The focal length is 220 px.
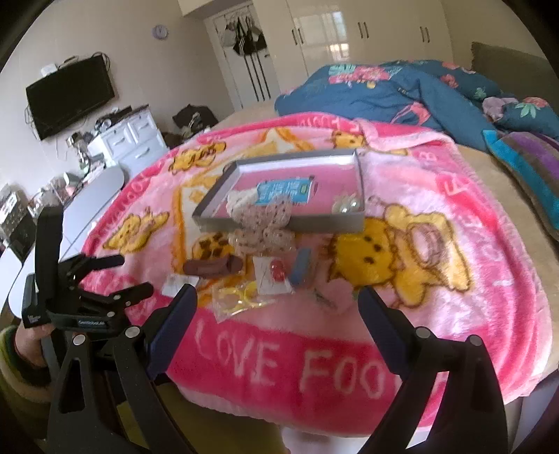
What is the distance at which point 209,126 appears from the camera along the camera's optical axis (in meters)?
2.08

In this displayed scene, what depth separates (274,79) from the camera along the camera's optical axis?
272.3cm

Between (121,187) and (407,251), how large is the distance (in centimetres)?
161.4

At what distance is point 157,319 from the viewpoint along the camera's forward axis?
3.10 inches

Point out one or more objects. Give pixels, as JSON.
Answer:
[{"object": "clear bag", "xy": [238, 297]}]

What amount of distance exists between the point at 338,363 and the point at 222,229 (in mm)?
289

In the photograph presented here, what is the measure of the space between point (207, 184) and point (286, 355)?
0.48m

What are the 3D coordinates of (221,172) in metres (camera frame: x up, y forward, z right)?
(0.162, 0.583, -0.161)

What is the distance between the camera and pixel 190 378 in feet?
0.70

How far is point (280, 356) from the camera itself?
0.20m

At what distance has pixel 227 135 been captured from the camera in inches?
32.37

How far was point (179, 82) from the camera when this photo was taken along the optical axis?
1959mm

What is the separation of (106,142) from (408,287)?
1705mm

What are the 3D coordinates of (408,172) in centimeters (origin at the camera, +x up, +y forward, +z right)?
(11.4, 36.0, 26.0)

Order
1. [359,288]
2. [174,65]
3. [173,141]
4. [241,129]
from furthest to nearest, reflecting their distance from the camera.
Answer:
[174,65], [173,141], [241,129], [359,288]

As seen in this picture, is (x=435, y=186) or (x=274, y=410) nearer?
(x=274, y=410)

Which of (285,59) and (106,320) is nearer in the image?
(106,320)

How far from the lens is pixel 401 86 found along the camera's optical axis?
1.549ft
